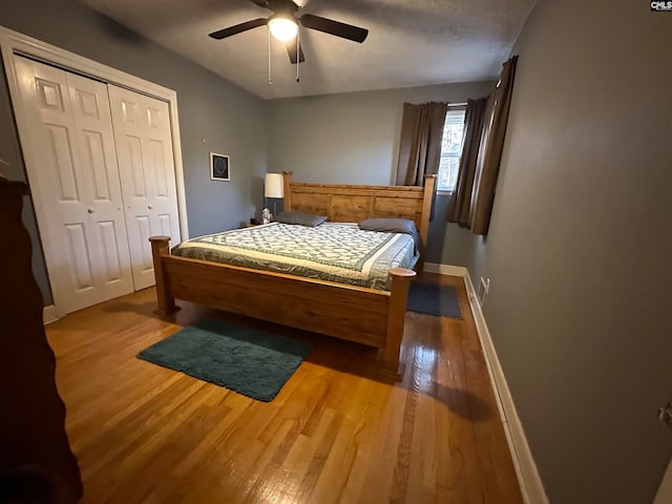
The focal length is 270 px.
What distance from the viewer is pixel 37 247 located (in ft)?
6.90

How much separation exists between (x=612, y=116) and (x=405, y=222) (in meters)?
2.44

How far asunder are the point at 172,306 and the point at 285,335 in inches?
42.5

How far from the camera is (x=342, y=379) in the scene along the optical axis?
1.69 metres

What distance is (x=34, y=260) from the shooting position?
2105 millimetres

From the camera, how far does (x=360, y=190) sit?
378 centimetres

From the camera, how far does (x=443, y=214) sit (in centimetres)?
377

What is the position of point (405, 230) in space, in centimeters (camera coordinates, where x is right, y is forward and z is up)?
(80, 313, 25)

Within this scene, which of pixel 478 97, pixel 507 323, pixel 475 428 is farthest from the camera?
pixel 478 97

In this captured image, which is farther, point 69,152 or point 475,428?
point 69,152

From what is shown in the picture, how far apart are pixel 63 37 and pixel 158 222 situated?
161 centimetres

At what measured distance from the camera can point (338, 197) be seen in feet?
12.8

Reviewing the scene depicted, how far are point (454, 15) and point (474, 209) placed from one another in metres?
1.65

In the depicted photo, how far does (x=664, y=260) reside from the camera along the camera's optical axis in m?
0.62

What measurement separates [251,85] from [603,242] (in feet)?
13.7

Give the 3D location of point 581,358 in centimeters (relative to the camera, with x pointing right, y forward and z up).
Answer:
(79, 88, -34)

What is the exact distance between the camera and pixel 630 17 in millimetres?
848

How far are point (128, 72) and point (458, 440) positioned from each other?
3.79m

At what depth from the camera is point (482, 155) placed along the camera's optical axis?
2.76 m

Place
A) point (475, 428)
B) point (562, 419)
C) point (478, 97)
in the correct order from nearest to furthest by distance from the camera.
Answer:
point (562, 419) → point (475, 428) → point (478, 97)

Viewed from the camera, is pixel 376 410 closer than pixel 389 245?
Yes

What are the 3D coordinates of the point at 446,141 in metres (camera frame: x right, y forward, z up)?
(1.46, 3.62, 1.46)

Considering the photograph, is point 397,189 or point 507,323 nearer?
point 507,323
